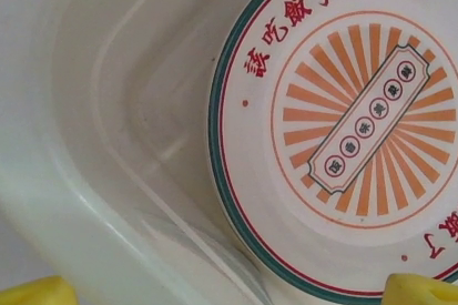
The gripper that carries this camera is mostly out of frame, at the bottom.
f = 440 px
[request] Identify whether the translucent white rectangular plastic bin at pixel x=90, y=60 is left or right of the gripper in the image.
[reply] left
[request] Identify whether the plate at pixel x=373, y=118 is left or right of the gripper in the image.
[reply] right
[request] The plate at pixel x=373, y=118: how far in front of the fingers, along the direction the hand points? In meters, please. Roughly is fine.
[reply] 0.14 meters
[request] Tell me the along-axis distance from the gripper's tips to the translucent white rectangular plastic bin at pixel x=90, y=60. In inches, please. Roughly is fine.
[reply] 6 inches
